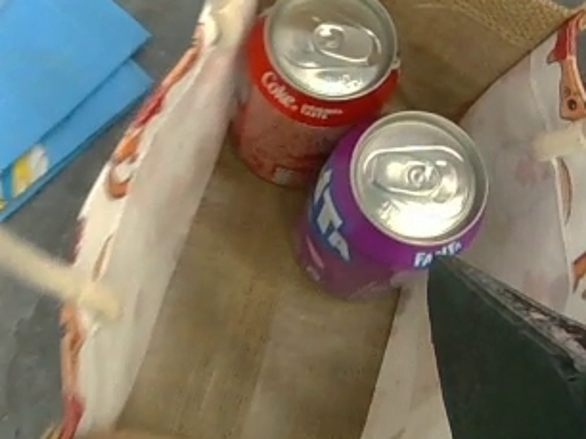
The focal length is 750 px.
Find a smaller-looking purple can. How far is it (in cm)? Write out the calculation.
Pixel: (401, 192)
Endpoints: (350, 134), (422, 268)
Span in pixels = sqrt((422 - 350)^2 + (268 - 134)^2) = 152 px
True span ≈ 5.9 cm
Depth = focal length * true span / span in pixels = 750 * 5.9 / 152 = 29.1 cm
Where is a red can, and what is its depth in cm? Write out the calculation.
Pixel: (318, 79)
Endpoints: (255, 24), (354, 126)
Span in pixels = sqrt((354 - 255)^2 + (126 - 24)^2) = 142 px
True span ≈ 5.8 cm
Depth = focal length * true span / span in pixels = 750 * 5.8 / 142 = 30.6 cm
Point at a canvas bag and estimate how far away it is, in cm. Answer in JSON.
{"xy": [238, 386], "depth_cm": 36.8}
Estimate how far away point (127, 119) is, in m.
0.410
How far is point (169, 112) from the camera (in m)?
0.279
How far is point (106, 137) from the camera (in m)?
0.406
